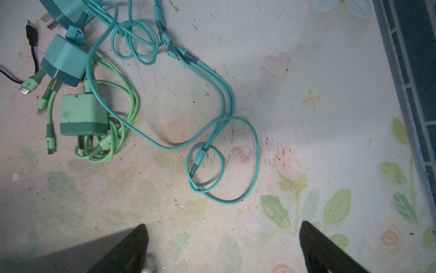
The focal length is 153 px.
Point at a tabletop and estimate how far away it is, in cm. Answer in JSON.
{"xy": [306, 141], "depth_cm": 21.1}
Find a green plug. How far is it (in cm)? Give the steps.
Position in the image: (82, 115)
Edges: (84, 93), (84, 135)
Apparent size = 135 − 93 = 42 px
Real size ≈ 4.6 cm
Distance = focal length × real size / apparent size = 153 × 4.6 / 42 = 16.8 cm
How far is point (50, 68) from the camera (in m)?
0.180
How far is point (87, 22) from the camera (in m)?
0.209
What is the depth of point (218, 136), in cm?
21.1
